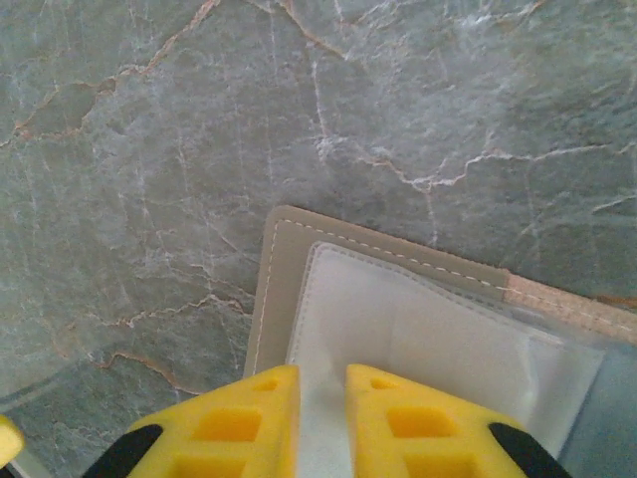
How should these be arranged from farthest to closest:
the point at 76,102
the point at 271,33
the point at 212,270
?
1. the point at 76,102
2. the point at 212,270
3. the point at 271,33

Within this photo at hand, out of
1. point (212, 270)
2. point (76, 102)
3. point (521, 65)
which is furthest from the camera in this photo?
point (76, 102)

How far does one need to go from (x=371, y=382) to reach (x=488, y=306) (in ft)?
0.09

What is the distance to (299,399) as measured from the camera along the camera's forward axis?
9.0cm

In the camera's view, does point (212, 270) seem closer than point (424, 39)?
No

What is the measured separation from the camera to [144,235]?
0.14 meters

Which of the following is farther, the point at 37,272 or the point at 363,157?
the point at 37,272

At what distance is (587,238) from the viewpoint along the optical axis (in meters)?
0.07

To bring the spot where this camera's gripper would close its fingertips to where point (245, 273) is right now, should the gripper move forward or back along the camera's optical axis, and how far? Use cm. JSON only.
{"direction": "forward", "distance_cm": 2.1}

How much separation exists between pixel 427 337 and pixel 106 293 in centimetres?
12.9

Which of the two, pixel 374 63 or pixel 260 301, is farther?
pixel 260 301

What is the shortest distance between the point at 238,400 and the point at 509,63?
0.08 meters

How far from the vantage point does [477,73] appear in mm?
75

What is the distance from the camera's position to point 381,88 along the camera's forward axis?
0.09 meters

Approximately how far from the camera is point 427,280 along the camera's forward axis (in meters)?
0.09

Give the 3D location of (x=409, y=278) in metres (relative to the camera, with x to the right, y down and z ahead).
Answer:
(0.020, 0.010, 0.088)

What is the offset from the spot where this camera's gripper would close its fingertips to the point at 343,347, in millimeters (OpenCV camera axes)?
(5, -7, 5)

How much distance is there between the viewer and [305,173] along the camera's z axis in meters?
0.10

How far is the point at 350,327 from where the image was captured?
0.317 ft

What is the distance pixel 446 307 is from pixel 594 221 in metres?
0.03

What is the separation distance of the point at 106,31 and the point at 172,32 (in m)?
0.03

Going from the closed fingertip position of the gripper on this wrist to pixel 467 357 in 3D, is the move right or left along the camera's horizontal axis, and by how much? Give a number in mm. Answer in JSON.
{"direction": "right", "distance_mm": 30}

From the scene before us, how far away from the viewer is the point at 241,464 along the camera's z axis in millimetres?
57

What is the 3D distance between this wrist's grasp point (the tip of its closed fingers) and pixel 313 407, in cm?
1.8

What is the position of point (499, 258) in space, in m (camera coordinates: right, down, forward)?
(0.036, 0.005, 0.079)

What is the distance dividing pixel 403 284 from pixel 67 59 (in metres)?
0.14

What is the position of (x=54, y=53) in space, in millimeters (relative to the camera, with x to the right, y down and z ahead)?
(-101, -69, 145)
